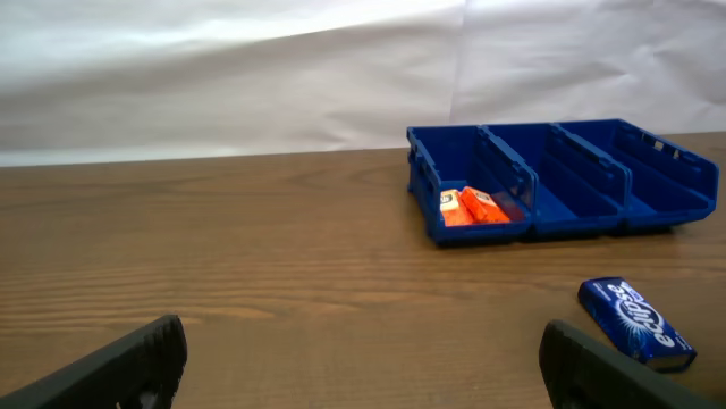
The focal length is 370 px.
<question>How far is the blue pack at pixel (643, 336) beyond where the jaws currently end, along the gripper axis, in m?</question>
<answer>0.135 meters.</answer>
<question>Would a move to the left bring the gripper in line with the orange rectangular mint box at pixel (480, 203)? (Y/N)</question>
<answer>N.</answer>
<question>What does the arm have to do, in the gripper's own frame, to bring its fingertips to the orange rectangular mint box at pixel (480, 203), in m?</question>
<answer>Right by 0.115 meters, down by 0.099 meters and forward by 0.288 meters.</answer>
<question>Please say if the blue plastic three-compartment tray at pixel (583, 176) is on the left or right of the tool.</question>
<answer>Right.</answer>
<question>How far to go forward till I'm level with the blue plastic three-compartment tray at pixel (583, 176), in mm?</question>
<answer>335 millimeters.</answer>
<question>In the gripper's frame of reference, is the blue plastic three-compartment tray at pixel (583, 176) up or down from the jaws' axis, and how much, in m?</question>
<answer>Down by 0.084 meters.</answer>
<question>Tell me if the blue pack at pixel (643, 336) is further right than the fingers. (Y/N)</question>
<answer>Y.</answer>
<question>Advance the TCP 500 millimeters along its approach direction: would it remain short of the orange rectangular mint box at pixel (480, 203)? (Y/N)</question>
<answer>N.</answer>
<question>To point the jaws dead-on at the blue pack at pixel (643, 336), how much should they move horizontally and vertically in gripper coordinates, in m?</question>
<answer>Right by 0.200 meters and down by 0.127 meters.</answer>
